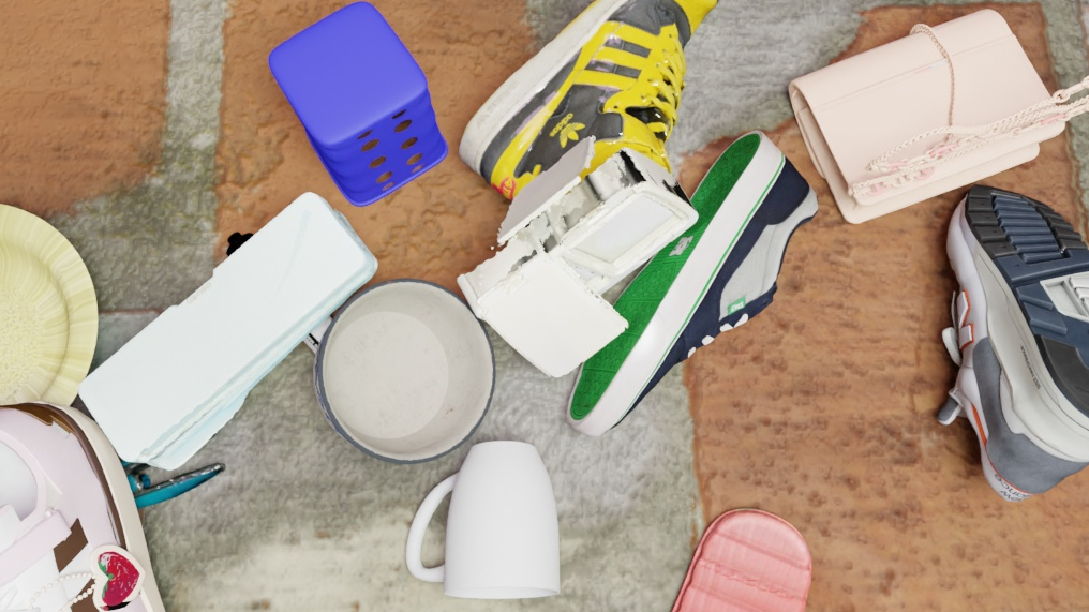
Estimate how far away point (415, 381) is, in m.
0.609
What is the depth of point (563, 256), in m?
0.546
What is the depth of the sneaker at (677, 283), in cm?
66.0
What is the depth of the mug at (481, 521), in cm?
62.8
